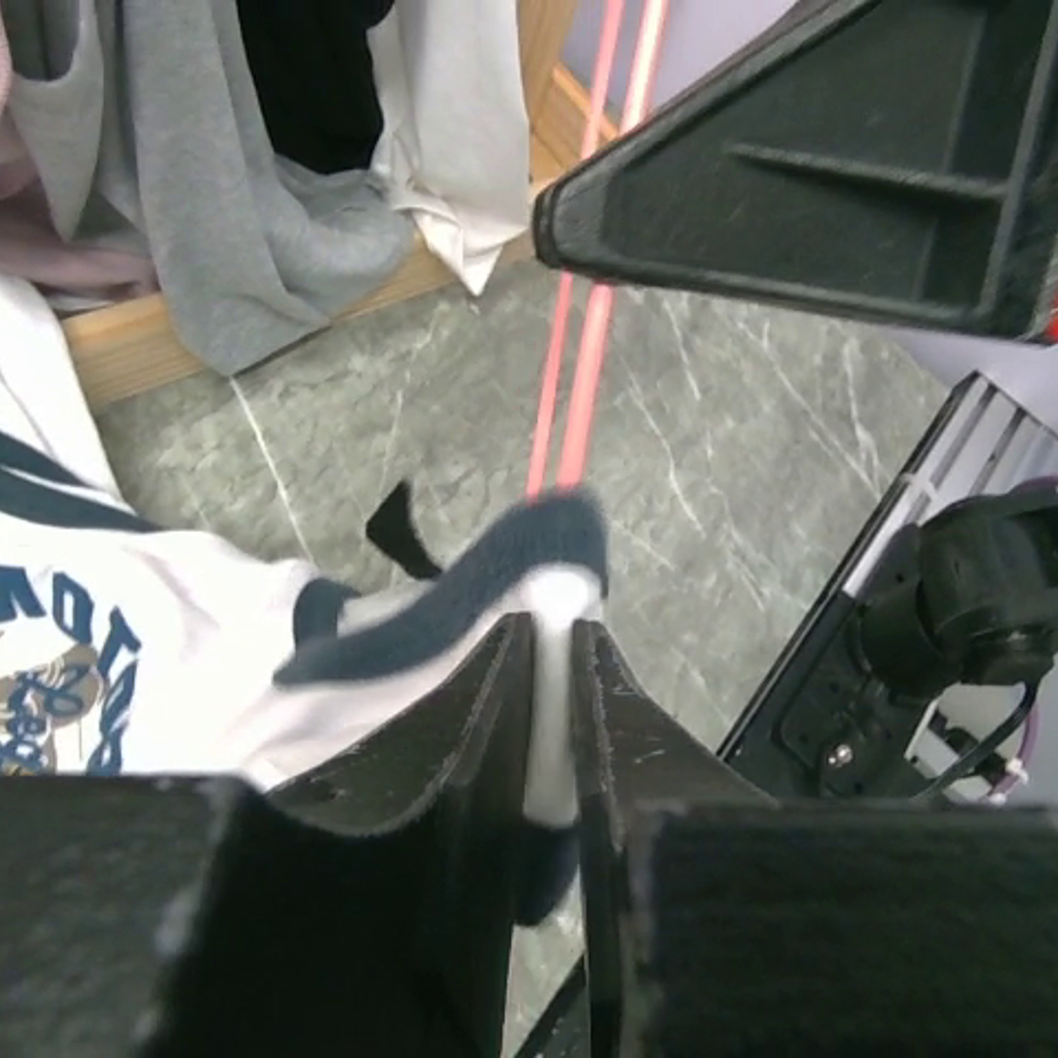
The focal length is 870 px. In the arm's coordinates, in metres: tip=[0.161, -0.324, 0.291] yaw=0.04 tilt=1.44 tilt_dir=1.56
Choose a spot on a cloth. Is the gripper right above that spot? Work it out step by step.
Cloth: at (309, 49)
Where the gripper would land: (553, 636)
Error right in the picture ≈ -0.088 m
Error up in the picture ≈ 0.336 m
Picture right, in the arm's axes = (cos(yaw), sin(yaw)) = (cos(0.04), sin(0.04)) = (0.999, 0.040)
Picture up, in the arm's axes = (-sin(yaw), cos(yaw)) = (-0.040, 0.999)
Move = error right × picture right + error up × picture up = -0.088 × (0.999, 0.040) + 0.336 × (-0.040, 0.999) = (-0.101, 0.332) m
Goal = tip + move = (0.161, -0.324) + (-0.101, 0.332) = (0.060, 0.008) m
Length of the move = √((-0.101)² + 0.332²) = 0.347 m
Lined up (within 0.02 m)? 0.347 ≥ 0.02, so no
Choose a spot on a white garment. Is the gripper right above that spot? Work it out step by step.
White garment: at (450, 164)
Where the gripper would land: (553, 636)
Error right in the picture ≈ -0.013 m
Error up in the picture ≈ 0.329 m
Picture right, in the arm's axes = (cos(yaw), sin(yaw)) = (cos(0.04), sin(0.04)) = (0.999, 0.040)
Picture up, in the arm's axes = (-sin(yaw), cos(yaw)) = (-0.040, 0.999)
Move = error right × picture right + error up × picture up = -0.013 × (0.999, 0.040) + 0.329 × (-0.040, 0.999) = (-0.026, 0.328) m
Goal = tip + move = (0.161, -0.324) + (-0.026, 0.328) = (0.135, 0.004) m
Length of the move = √((-0.026)² + 0.328²) = 0.329 m
Lined up (within 0.02 m)? 0.329 ≥ 0.02, so no
